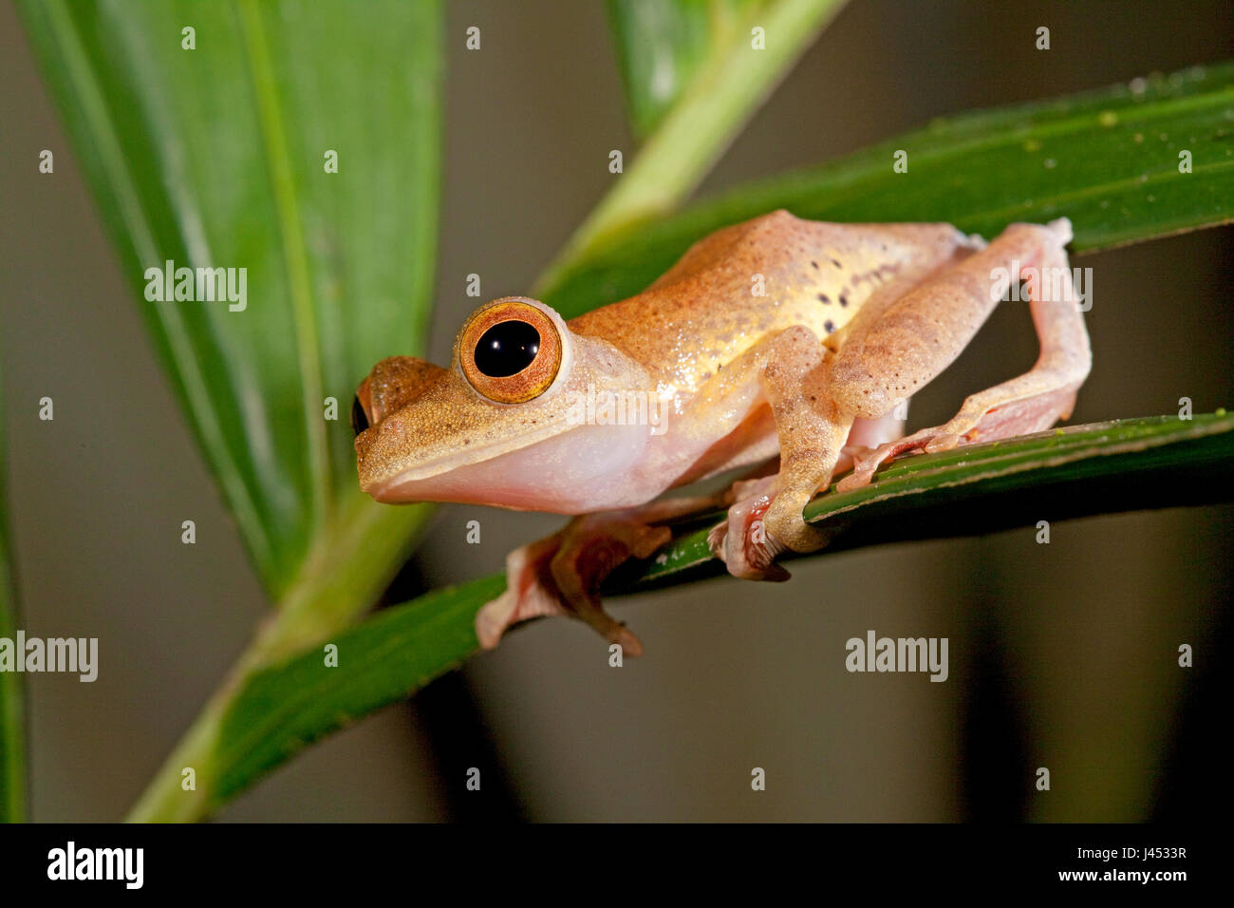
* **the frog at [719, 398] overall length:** 5 cm
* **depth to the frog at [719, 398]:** 10 cm
